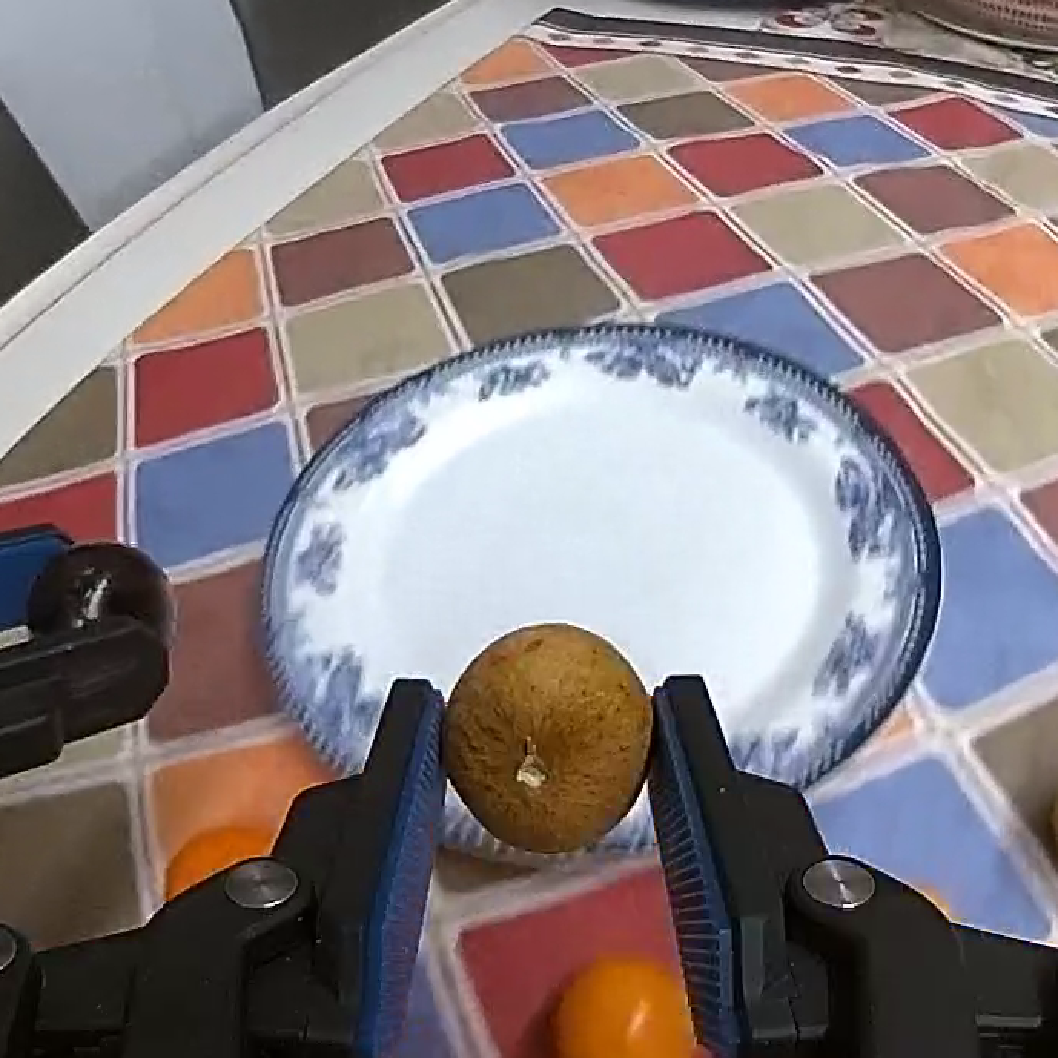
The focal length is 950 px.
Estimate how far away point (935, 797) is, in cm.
23.6
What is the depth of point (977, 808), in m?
0.231
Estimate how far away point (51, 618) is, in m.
0.136
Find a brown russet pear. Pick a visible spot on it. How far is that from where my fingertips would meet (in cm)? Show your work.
Where the fingertips would meet: pixel (553, 713), depth ≈ 12.9 cm
Brown russet pear: pixel (544, 737), depth ≈ 10.5 cm
Ahead = object depth − fingertip depth = 10.5 − 12.9 = -2.4 cm
Right of the fingertips ≈ -0.1 cm
Down from the fingertips ≈ -0.4 cm
Straight-line distance = √(ahead² + right² + down²) = √((-2.4)² + (-0.1)² + (-0.4)²) = 2.4 cm
